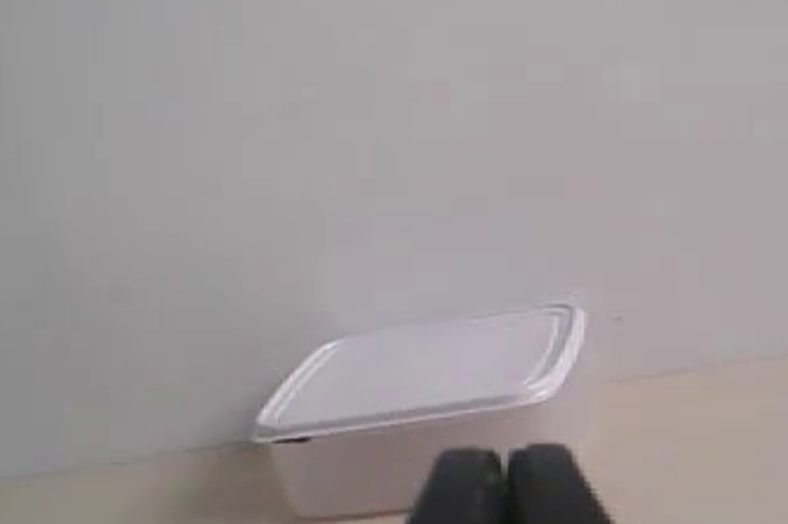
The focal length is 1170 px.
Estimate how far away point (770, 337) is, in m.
0.75
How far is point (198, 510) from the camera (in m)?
0.76
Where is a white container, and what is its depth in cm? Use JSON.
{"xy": [359, 425], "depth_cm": 66.9}
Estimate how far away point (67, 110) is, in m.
0.78
